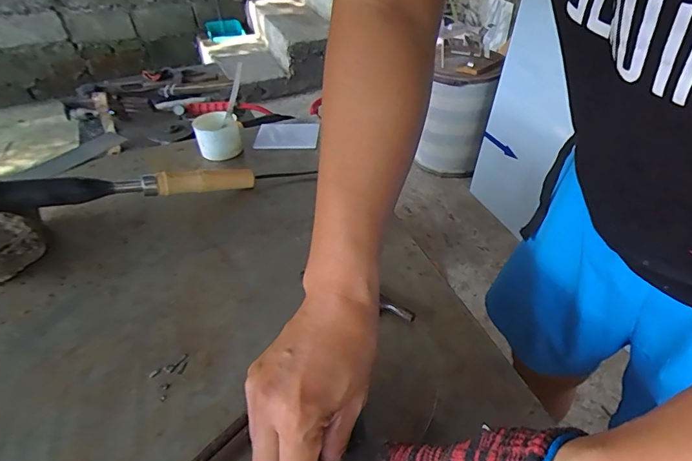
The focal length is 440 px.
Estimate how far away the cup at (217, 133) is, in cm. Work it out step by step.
Opposite edges: (192, 128), (241, 128)
True size ~ 7.8 cm
Size in the image = 241 - 192 = 49 px
Distance = focal length * true size / size in the image = 440 * 7.8 / 49 = 70.0 cm
